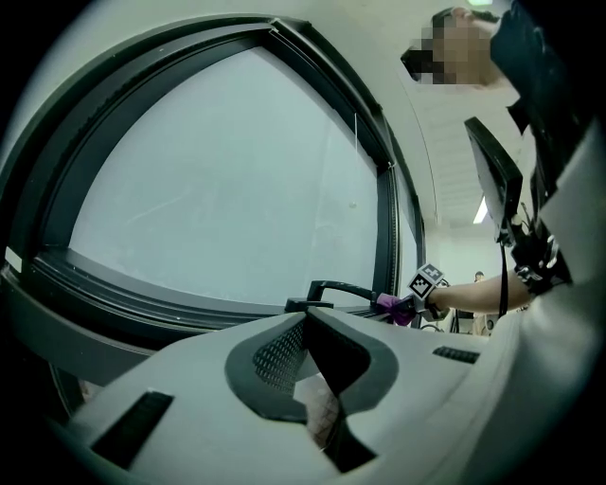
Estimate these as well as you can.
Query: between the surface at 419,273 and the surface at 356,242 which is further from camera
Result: The surface at 356,242
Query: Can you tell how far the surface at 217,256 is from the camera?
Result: 192 mm
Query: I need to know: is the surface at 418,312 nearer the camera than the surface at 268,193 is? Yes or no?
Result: No
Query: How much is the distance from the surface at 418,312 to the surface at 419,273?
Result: 129 mm
